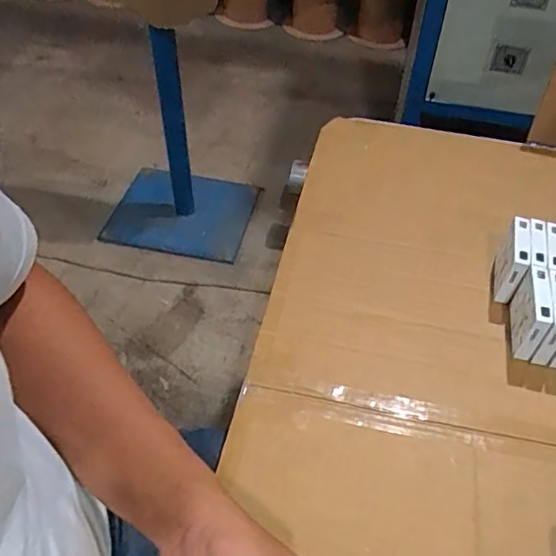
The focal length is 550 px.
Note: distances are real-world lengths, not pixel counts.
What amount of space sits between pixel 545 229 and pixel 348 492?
427mm

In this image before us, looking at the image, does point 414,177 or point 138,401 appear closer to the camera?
point 138,401

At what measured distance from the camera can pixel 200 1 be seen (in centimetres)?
121.8

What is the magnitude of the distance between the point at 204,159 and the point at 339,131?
1096 millimetres

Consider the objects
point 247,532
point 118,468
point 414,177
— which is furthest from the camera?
point 414,177

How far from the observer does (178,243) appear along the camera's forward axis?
5.892 feet

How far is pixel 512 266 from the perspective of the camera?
26.99 inches

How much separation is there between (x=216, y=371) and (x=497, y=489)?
97.8 centimetres

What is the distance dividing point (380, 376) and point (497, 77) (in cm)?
119.1

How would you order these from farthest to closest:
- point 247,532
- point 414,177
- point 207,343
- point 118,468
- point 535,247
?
point 207,343 > point 414,177 > point 535,247 > point 118,468 > point 247,532

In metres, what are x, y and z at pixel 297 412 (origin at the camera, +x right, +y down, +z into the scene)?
(0.023, 0.151, 0.633)

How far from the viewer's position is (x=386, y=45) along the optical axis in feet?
8.546

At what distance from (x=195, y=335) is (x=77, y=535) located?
1163 mm

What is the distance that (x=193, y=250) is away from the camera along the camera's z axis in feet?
5.805

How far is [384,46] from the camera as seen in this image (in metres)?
2.599

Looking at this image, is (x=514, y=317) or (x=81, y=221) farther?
(x=81, y=221)

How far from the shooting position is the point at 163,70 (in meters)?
1.402

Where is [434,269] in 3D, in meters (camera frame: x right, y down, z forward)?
(0.227, -0.013, 0.777)

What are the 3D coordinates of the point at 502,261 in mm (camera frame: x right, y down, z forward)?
(303, -22, 714)

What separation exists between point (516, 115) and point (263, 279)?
2.929 feet

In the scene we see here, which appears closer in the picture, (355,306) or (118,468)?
(118,468)

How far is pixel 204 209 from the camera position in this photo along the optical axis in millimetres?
1891

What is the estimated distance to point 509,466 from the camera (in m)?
0.598
